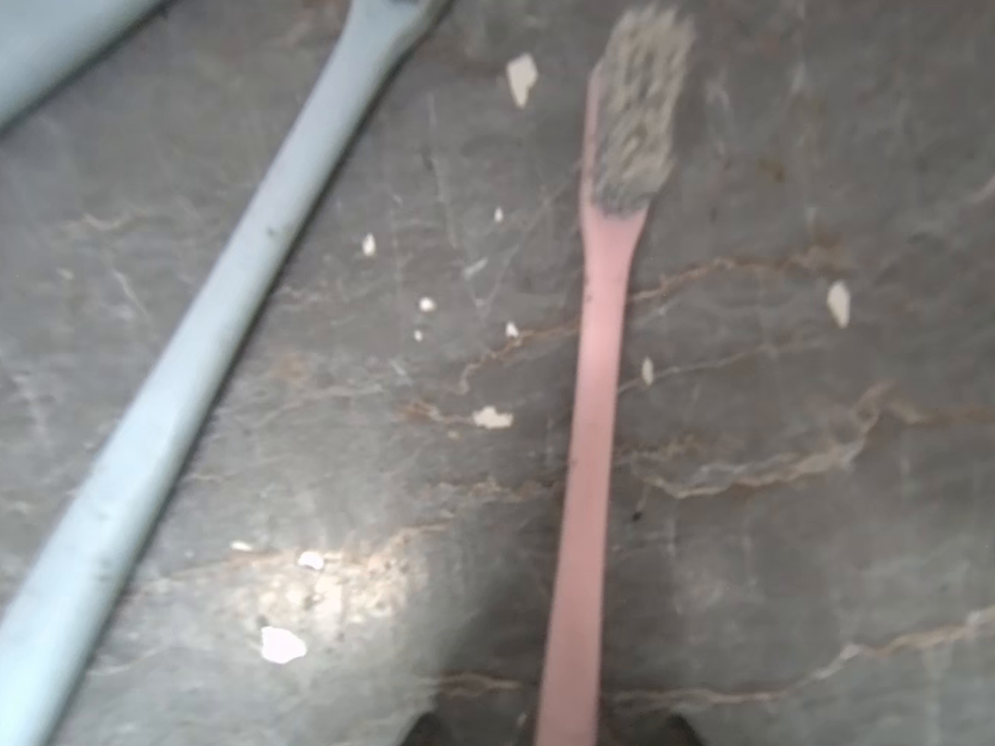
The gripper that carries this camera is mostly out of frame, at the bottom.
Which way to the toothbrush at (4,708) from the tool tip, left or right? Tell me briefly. Hmm, left.
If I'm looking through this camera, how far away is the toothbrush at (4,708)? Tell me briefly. Around 90 millimeters.
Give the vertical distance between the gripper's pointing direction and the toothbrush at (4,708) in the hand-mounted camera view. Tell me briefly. The toothbrush at (4,708) is 9 millimeters up.
